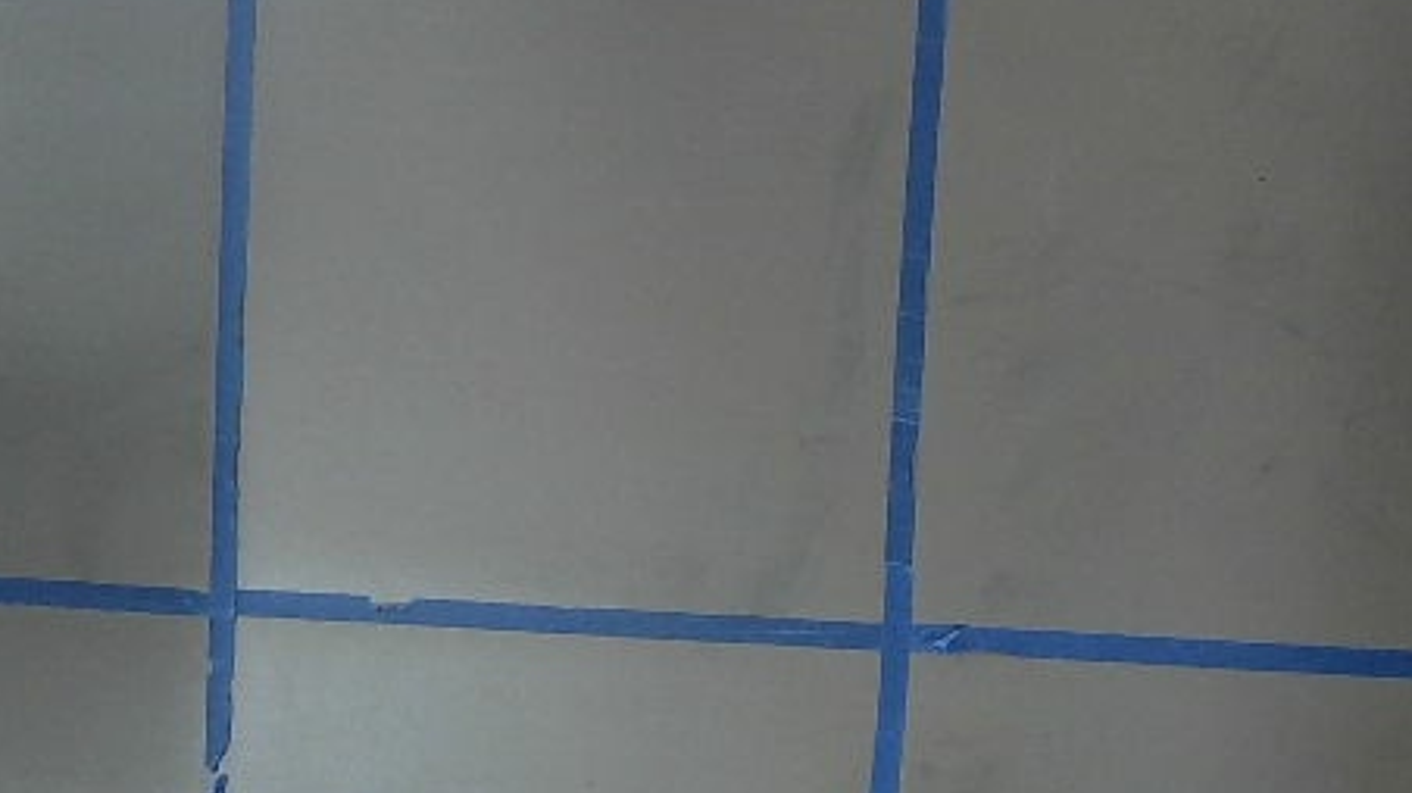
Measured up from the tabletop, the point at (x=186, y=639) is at 0 centimeters.
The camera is 52 centimeters above the tabletop.
